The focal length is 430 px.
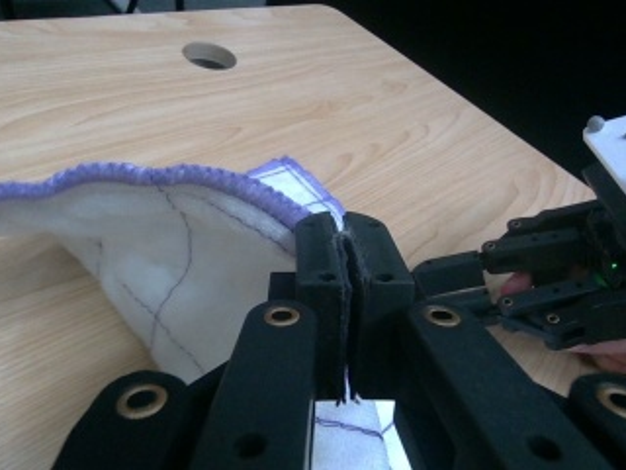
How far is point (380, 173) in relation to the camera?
0.346 m

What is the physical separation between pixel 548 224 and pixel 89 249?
9.80 inches

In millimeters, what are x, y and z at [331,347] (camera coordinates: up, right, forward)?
(-22, 3, 81)

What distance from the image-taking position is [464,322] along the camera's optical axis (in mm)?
71

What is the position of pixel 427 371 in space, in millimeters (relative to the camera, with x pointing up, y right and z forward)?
(-20, 17, 64)

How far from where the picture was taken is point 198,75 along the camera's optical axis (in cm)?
36.4

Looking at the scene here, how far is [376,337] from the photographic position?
81 millimetres

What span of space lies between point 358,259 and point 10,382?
0.546 ft

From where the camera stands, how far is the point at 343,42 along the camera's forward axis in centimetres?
50.2

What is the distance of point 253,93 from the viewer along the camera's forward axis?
37.1 cm

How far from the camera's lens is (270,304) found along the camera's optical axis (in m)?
0.075

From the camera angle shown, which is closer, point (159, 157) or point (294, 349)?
point (294, 349)

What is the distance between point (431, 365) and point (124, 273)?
163 mm

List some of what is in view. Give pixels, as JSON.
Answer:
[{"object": "hem", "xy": [128, 181]}]

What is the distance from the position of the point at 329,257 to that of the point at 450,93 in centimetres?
46.6

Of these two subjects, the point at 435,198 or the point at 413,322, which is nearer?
the point at 413,322

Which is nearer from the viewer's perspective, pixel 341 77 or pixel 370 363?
pixel 370 363

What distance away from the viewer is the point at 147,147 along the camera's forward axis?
287mm
